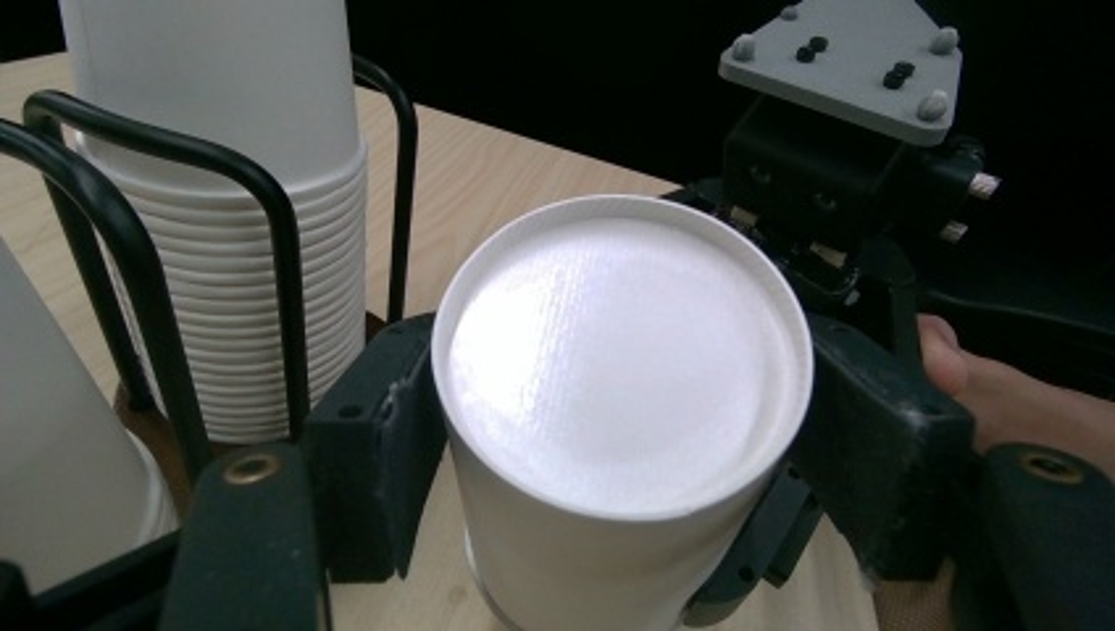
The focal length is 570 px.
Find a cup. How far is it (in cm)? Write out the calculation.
Pixel: (621, 350)
Edges: (445, 412), (803, 412)
Apparent size = 803 - 445 = 358 px
Real size ≈ 4.6 cm
Depth = focal length · real size / apparent size = 570 · 4.6 / 358 = 7.3 cm
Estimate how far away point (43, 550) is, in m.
0.104
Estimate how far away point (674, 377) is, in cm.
7.7
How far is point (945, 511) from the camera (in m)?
0.068
